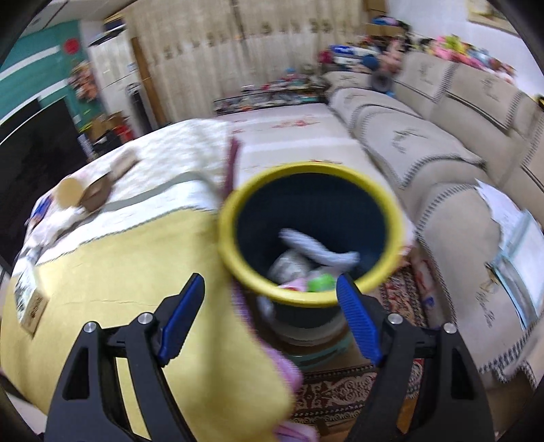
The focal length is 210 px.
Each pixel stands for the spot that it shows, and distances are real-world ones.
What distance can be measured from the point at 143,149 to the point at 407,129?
3.589 feet

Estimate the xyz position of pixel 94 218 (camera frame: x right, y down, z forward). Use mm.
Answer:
(-275, -7, 240)

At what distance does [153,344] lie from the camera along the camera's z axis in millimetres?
61

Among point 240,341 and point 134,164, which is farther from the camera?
point 134,164

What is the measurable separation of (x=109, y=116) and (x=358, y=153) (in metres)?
2.51

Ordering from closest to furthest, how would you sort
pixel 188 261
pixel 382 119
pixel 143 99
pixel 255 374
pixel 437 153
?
pixel 255 374
pixel 188 261
pixel 437 153
pixel 382 119
pixel 143 99

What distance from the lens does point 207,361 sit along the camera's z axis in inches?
4.55

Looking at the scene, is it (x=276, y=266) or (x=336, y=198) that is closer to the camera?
(x=336, y=198)

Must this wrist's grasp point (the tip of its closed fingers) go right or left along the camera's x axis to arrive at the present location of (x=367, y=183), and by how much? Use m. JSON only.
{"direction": "right", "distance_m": 0.141}

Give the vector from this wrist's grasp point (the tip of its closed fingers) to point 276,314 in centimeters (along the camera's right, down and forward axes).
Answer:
(1.1, 15.1, 27.4)

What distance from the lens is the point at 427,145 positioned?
0.68 meters

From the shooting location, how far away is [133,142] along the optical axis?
380 mm

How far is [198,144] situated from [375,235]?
1.038 ft

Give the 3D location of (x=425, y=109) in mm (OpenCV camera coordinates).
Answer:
(1135, -833, 1043)

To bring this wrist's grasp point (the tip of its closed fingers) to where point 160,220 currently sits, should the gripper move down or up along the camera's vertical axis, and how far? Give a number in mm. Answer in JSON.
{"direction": "up", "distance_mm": 39}

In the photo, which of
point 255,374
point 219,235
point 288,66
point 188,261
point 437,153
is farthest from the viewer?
point 288,66

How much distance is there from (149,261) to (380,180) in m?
1.11

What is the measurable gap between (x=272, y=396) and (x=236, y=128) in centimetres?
193.5

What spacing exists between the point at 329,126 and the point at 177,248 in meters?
1.68

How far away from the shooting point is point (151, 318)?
71mm

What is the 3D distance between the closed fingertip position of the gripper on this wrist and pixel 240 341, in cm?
6.0

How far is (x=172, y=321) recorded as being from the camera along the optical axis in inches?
2.91

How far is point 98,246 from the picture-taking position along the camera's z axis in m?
0.20

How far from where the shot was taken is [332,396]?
542mm

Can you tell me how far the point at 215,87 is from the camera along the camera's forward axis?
2218mm

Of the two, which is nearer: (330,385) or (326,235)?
(326,235)

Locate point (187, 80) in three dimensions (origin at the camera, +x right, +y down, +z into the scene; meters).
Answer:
(-1.068, -1.838, 2.071)
